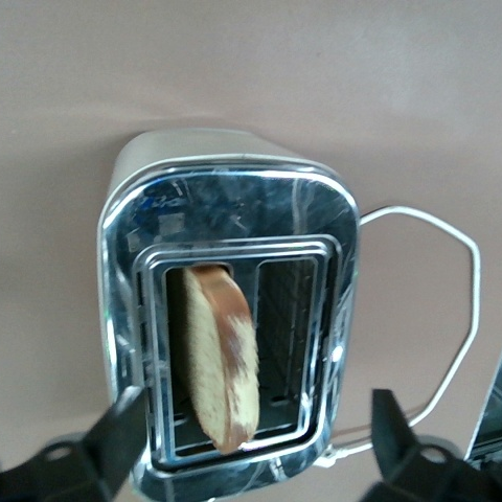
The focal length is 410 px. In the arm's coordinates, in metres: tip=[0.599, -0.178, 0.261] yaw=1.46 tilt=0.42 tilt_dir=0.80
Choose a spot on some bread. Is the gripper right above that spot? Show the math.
Bread: at (219, 344)
Going straight down, the gripper lands at: (237, 342)
Gap right in the picture ≈ -0.009 m
Gap up in the picture ≈ -0.002 m
Picture right, in the arm's axes = (cos(yaw), sin(yaw)) = (cos(1.46), sin(1.46)) = (0.111, 0.994)
Picture up, in the arm's axes = (-sin(yaw), cos(yaw)) = (-0.994, 0.111)
Move = gap right * picture right + gap up * picture up = -0.009 * (0.111, 0.994) + (-0.002) * (-0.994, 0.111) = (0.001, -0.009) m
Goal = tip + move = (0.599, -0.178) + (0.001, -0.009) = (0.600, -0.187) m
Distance to move = sqrt(0.001^2 + (-0.009)^2) = 0.009 m
Lined up (within 0.02 m)? 0.009 < 0.02, so yes
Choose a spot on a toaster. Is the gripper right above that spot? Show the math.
Toaster: at (228, 199)
Going straight down, the gripper lands at: (237, 342)
Gap right in the picture ≈ 0.008 m (measured parallel to the ground, though from here the point appears left of the landing spot)
Gap up in the picture ≈ 0.065 m
Picture right, in the arm's axes = (cos(yaw), sin(yaw)) = (cos(1.46), sin(1.46)) = (0.111, 0.994)
Picture up, in the arm's axes = (-sin(yaw), cos(yaw)) = (-0.994, 0.111)
Move = gap right * picture right + gap up * picture up = 0.008 * (0.111, 0.994) + 0.065 * (-0.994, 0.111) = (-0.064, 0.015) m
Goal = tip + move = (0.599, -0.178) + (-0.064, 0.015) = (0.535, -0.163) m
Distance to move = sqrt((-0.064)^2 + 0.015^2) = 0.066 m
Lined up (within 0.02 m)? 0.066 >= 0.02, so no
